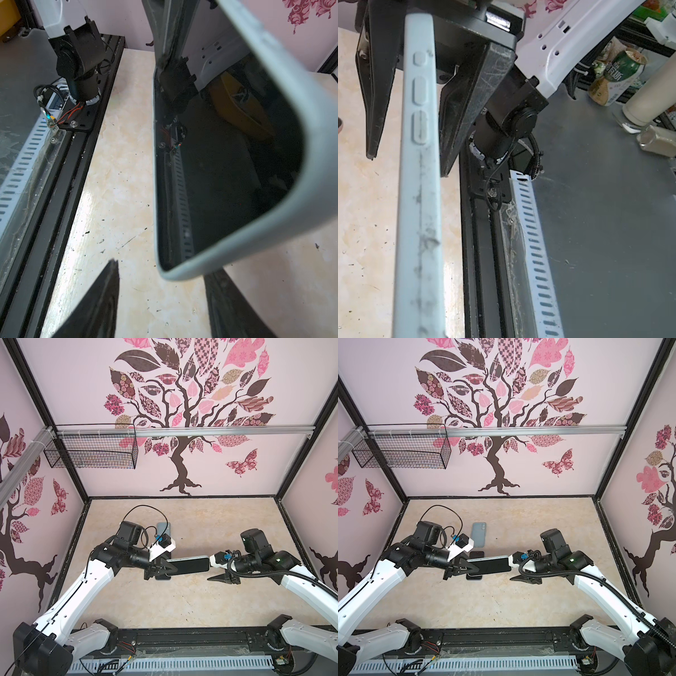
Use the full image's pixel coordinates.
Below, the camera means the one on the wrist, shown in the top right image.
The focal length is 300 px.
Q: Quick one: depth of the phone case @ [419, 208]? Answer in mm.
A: roughly 67 millimetres
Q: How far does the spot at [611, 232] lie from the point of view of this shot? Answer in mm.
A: roughly 577 millimetres
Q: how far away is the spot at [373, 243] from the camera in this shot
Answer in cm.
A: roughly 34.5 centimetres
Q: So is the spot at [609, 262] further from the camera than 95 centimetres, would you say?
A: no
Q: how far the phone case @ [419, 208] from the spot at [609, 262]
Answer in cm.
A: roughly 50.5 centimetres
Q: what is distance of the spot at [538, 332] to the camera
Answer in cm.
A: roughly 39.2 centimetres
